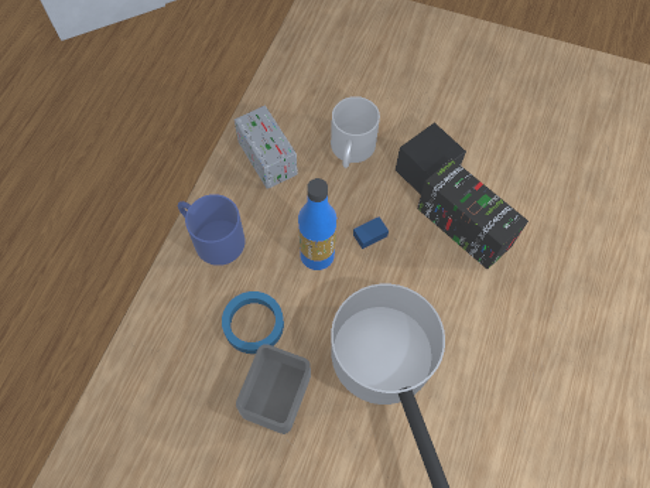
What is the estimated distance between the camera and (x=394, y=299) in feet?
3.428

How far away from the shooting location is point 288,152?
113.2 cm

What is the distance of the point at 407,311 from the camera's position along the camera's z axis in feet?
3.499

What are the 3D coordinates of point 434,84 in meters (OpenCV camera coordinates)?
(0.215, -0.315, 1.289)

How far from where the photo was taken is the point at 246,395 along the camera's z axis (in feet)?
3.239

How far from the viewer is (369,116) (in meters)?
1.197

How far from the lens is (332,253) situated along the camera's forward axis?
108.9cm

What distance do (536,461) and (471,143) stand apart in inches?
22.61

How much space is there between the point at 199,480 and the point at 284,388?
0.189 meters

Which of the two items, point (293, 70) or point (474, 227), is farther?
point (293, 70)

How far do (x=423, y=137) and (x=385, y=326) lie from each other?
0.338m

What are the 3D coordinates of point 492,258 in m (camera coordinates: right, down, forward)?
(0.276, 0.024, 1.078)

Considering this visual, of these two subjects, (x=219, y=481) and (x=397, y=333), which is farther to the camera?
(x=397, y=333)

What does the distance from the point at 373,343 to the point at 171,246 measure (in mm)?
393

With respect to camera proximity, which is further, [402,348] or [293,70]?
[293,70]

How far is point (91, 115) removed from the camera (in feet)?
7.855

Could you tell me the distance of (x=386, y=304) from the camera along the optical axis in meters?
1.072

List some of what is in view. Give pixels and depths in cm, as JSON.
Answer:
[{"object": "box", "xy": [427, 156], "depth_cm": 112.6}, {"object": "block", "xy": [370, 232], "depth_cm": 112.0}, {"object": "bin", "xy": [274, 388], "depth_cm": 102.1}, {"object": "mug", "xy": [353, 122], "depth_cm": 123.1}]
